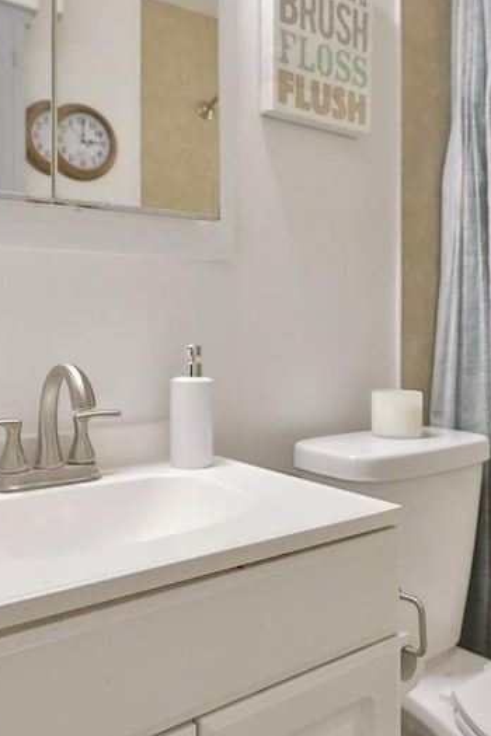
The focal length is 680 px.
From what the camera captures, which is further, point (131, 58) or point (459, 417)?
point (459, 417)

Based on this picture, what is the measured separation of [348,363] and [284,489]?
575mm

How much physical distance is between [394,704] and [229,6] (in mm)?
1136

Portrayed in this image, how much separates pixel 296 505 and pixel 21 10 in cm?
80

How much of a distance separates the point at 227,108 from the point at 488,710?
1083 mm

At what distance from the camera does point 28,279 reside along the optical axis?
1007 millimetres

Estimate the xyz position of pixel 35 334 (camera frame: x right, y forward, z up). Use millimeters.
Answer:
(-313, 1015, 51)

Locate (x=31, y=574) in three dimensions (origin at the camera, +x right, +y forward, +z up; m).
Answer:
(-0.19, 0.60, -0.18)

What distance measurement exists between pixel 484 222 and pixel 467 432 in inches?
18.2

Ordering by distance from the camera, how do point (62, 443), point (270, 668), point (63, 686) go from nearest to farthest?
1. point (63, 686)
2. point (270, 668)
3. point (62, 443)

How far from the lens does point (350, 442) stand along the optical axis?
4.18 ft

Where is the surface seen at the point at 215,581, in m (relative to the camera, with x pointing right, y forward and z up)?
(-0.03, 0.66, -0.21)

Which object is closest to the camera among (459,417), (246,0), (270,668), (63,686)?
(63,686)

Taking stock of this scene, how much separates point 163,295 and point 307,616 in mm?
600

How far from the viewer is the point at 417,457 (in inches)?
46.9

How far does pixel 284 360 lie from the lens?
4.32 feet

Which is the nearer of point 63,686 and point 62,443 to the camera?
point 63,686

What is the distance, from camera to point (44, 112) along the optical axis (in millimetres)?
996

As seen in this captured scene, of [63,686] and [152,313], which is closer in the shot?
[63,686]

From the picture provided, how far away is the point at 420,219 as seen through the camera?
1.55 metres

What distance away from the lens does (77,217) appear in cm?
104

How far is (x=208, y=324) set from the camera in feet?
3.95

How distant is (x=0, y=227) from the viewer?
974 millimetres
